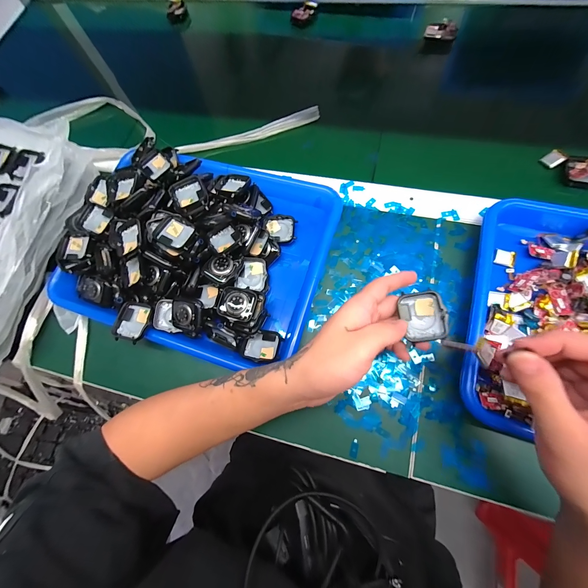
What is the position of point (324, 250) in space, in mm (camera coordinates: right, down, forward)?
(37, -53, 314)

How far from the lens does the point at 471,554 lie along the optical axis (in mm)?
794

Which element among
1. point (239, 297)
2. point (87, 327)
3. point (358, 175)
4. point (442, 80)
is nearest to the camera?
point (239, 297)

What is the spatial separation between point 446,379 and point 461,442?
0.202 feet

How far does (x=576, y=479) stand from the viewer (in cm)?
15.5

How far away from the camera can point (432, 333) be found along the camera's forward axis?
23.3cm

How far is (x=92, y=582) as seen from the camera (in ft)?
0.617

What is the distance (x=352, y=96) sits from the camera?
82.9 cm

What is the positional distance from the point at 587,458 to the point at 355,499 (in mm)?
259

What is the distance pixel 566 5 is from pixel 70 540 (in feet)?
3.018

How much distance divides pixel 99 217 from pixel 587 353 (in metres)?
0.478

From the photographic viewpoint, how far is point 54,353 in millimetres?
383

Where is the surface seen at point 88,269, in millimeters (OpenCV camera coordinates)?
(-265, -31, 336)

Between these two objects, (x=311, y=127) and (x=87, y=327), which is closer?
(x=87, y=327)

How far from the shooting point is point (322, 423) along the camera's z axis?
283mm

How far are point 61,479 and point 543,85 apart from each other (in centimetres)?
92.7

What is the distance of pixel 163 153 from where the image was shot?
0.351 m

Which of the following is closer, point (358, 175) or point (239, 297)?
point (239, 297)

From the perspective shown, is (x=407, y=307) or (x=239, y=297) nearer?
(x=407, y=307)

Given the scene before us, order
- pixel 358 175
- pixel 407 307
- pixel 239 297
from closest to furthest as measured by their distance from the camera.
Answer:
pixel 407 307 < pixel 239 297 < pixel 358 175

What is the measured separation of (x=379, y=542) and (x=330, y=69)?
1.106 m

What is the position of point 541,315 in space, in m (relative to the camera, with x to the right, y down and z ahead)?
(0.263, 0.023, 0.275)

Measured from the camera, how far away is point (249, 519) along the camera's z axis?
331 mm
